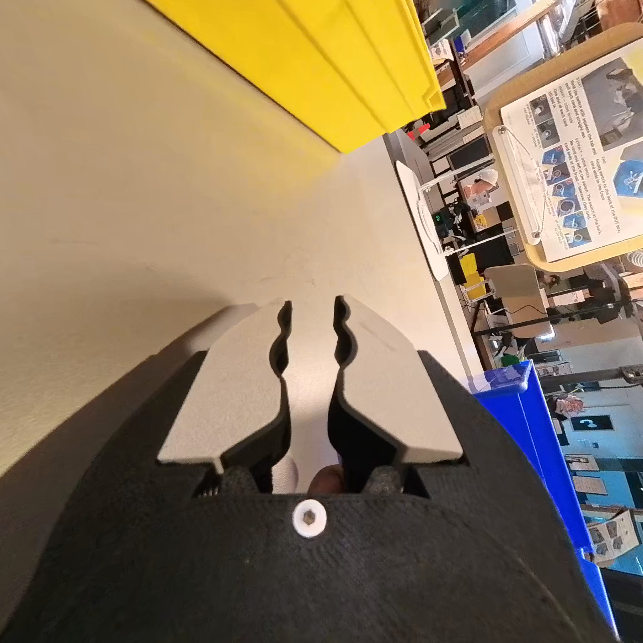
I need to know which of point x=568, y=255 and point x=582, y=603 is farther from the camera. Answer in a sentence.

Of the two, point x=568, y=255 and point x=582, y=603, the farther is point x=568, y=255.

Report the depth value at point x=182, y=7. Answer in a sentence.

Point x=182, y=7 appears at a camera distance of 148 mm.

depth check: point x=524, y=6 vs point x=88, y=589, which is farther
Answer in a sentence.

Of point x=524, y=6 and point x=88, y=589, the more distant from the viewpoint is point x=524, y=6.

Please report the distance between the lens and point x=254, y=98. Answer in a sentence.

Looking through the camera, point x=254, y=98 is about 203 mm away.

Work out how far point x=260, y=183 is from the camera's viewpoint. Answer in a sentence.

From the lens, point x=260, y=183 is about 184 mm away.

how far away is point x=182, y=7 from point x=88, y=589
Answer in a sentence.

Point x=88, y=589 and point x=182, y=7 sit about 234 mm from each other.

